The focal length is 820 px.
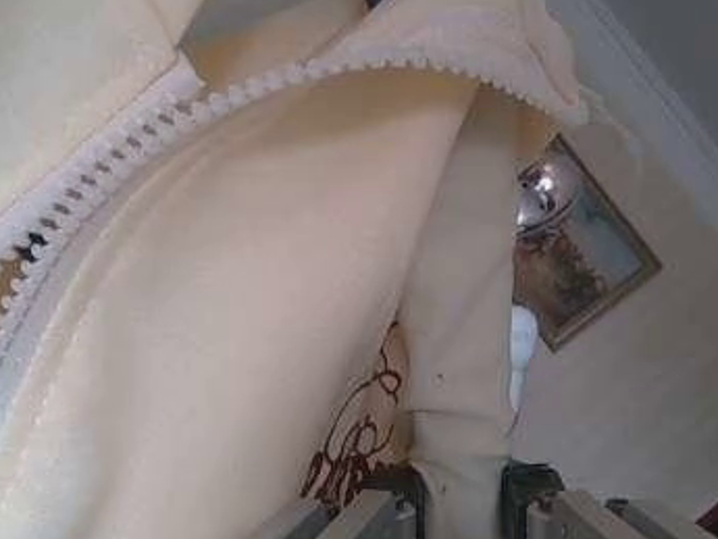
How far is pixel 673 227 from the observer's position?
3526mm

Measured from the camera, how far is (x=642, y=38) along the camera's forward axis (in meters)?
3.467

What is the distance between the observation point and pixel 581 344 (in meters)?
3.504

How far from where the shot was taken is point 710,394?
345.7 centimetres

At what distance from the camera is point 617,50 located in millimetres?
3594
